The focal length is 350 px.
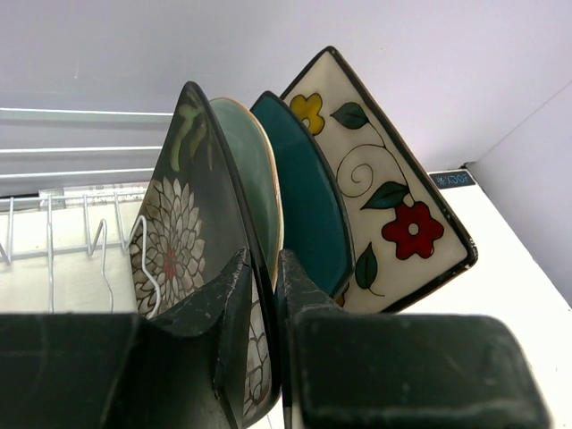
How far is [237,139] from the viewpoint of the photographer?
222mm

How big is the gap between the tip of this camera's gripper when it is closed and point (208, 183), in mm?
57

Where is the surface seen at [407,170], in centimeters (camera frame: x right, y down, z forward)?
(8.4, -3.1, 22.9)

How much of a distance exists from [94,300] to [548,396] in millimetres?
538

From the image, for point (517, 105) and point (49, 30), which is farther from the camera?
point (517, 105)

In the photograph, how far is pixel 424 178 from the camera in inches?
8.66

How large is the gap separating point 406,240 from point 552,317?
453 mm

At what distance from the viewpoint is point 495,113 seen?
555 millimetres

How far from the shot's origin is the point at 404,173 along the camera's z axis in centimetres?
23.2

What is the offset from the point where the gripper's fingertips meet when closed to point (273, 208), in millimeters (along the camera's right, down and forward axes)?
(3, -22, 39)

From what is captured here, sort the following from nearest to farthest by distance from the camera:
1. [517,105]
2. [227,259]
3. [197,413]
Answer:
1. [197,413]
2. [227,259]
3. [517,105]

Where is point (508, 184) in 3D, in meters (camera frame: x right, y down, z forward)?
(0.429, -0.063, 0.652)

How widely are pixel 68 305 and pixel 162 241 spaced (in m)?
0.123

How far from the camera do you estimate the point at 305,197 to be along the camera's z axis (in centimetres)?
24.0

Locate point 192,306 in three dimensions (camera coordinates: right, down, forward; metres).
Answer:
(-0.021, 0.021, 0.085)

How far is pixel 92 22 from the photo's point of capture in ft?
0.812

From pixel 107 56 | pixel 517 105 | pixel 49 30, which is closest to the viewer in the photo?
pixel 49 30

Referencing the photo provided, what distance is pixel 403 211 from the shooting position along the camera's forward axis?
23.4cm

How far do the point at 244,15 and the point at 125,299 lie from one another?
267mm

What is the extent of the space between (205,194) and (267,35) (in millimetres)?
189

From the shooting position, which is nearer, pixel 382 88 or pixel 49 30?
pixel 49 30

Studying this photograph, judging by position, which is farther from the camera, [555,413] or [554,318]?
[554,318]

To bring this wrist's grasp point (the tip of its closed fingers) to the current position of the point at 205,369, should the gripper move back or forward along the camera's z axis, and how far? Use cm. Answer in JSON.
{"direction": "back", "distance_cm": 9.0}

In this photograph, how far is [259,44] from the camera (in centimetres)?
30.9

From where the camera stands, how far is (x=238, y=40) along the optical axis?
0.981ft

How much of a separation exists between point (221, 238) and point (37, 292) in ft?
0.748

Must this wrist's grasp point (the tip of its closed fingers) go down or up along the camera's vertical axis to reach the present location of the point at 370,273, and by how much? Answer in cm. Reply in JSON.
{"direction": "down", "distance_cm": 2.3}
